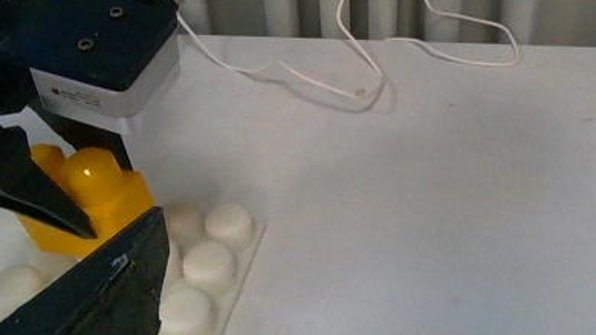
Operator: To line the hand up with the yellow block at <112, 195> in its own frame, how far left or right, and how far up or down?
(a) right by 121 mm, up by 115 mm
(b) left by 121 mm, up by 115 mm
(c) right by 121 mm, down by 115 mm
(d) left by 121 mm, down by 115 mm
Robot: d
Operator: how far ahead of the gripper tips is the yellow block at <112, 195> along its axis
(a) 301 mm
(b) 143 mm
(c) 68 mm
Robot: b
